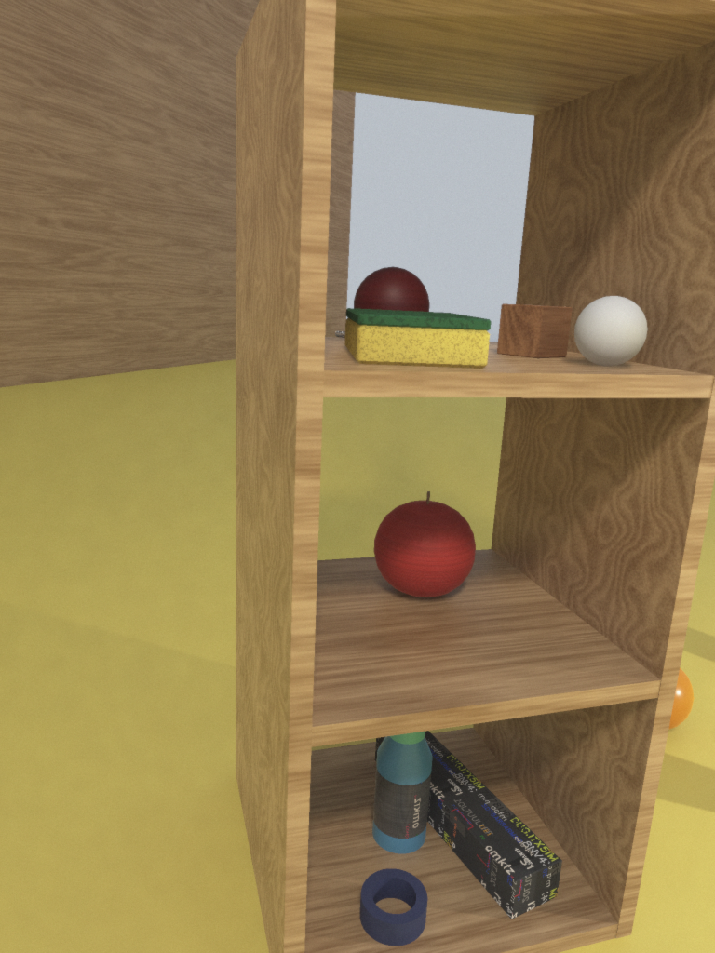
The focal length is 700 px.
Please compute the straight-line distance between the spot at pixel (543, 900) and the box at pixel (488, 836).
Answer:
5.7 centimeters.
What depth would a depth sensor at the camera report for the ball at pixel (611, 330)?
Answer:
41.7 centimeters.
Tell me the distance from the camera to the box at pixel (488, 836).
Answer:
54.7 centimeters.
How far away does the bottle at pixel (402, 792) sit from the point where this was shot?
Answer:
55.6 centimeters.
